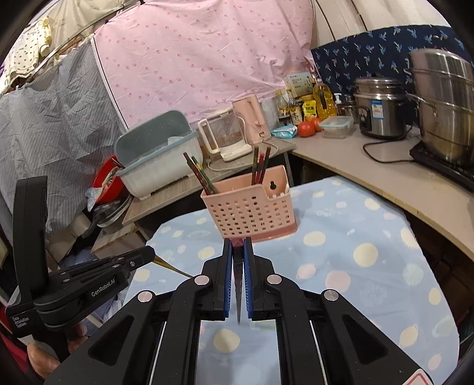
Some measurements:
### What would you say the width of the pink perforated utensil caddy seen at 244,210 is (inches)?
approximately 7.0in

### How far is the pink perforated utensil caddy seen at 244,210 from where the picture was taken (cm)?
approximately 38.6cm

